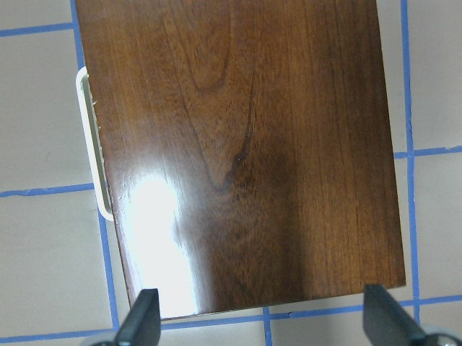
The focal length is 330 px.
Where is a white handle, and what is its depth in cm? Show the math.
Location: (85, 102)
Opposite edges: (79, 70), (106, 218)
Size in pixels = √((106 - 79)² + (218 - 70)²) = 150 px
Real size ≈ 17.3 cm
Depth = focal length × real size / size in pixels = 330 × 17.3 / 150 = 38.1 cm
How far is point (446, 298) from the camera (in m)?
0.535
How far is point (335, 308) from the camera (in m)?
0.536
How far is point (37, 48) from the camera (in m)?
0.502
